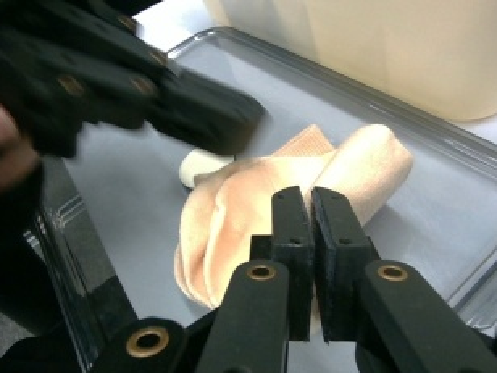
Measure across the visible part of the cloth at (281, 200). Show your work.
Real span ≈ 9.8 cm
Opposite edges: (174, 260), (395, 137)
Span in pixels = √((395 − 174)² + (260 − 137)²) = 253 px
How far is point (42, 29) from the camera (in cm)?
13.1
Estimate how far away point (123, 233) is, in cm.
19.7
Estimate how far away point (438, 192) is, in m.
0.160
